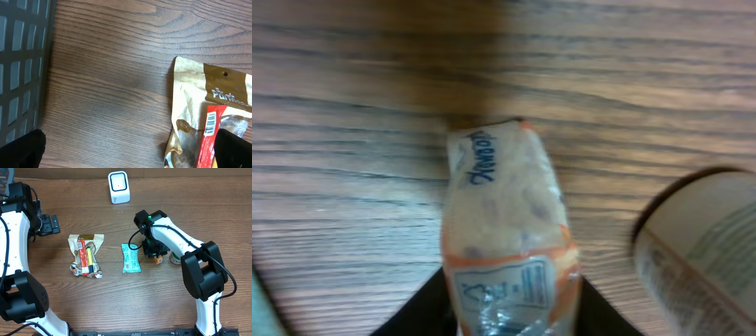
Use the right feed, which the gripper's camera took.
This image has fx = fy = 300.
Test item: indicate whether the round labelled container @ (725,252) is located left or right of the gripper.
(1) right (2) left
(1) right

